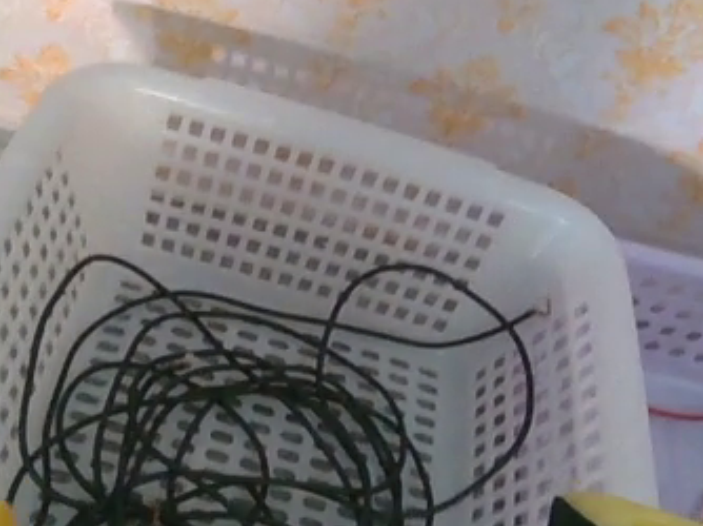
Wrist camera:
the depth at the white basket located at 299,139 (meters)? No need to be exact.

~0.37 meters

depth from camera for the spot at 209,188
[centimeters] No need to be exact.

~39 centimeters

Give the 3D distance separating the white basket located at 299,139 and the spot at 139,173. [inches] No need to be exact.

~3 inches

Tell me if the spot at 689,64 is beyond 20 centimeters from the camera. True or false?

True

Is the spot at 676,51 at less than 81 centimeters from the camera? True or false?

True

